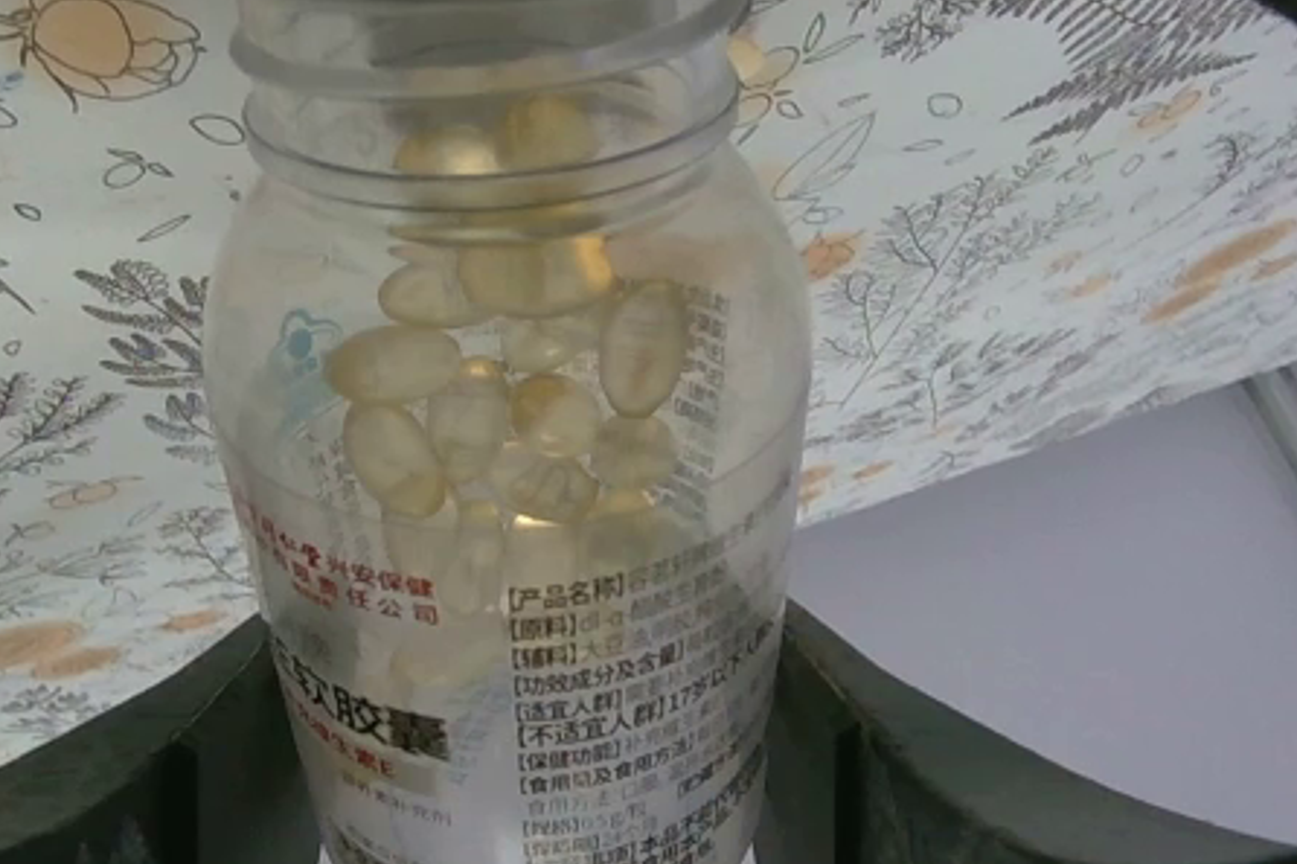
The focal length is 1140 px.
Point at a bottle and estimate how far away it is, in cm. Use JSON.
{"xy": [507, 304], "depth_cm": 7.3}
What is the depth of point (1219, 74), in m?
0.238
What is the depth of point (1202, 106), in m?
0.251
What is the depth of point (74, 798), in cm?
7.7
